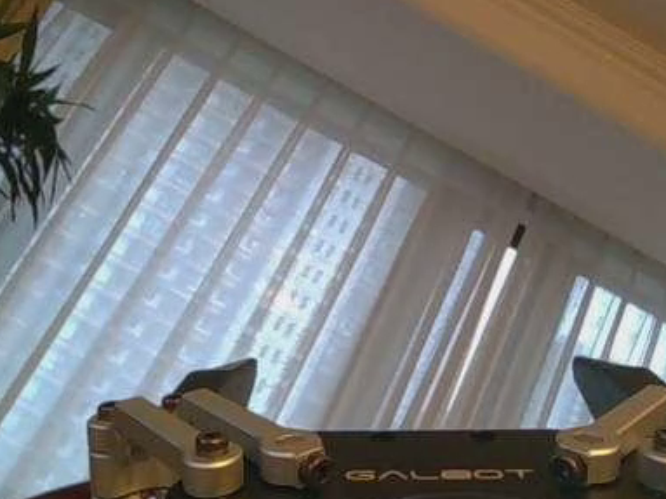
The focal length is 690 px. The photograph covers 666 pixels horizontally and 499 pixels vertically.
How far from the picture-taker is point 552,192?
7.577 ft

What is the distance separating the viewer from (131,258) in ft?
7.727

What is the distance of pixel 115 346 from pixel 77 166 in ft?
2.063

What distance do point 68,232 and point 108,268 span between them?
18.2 cm

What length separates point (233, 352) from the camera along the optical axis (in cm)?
233.2

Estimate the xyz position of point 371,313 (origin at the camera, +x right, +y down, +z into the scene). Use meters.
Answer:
(0.139, 0.227, 2.457)

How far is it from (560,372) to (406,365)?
58.7cm

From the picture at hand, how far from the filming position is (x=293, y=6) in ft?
6.638

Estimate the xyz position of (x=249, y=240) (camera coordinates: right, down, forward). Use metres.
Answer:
(-0.291, -0.034, 2.430)

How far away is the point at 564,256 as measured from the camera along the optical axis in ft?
8.660

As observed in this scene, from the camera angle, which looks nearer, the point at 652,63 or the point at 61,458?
the point at 652,63

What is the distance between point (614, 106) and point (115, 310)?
5.488ft

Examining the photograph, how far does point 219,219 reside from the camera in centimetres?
242.6

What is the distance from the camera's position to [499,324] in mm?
2544

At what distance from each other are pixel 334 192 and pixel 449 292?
56.6cm

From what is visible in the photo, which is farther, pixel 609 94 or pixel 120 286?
pixel 120 286

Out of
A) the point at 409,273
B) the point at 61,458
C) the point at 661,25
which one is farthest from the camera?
the point at 409,273

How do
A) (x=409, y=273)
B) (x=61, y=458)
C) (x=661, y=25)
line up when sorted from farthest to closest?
(x=409, y=273)
(x=61, y=458)
(x=661, y=25)

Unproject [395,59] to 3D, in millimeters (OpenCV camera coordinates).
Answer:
(188, -572, 2019)

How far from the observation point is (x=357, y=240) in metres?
2.495

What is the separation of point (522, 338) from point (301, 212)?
95.3 centimetres

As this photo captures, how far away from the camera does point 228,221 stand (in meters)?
2.431
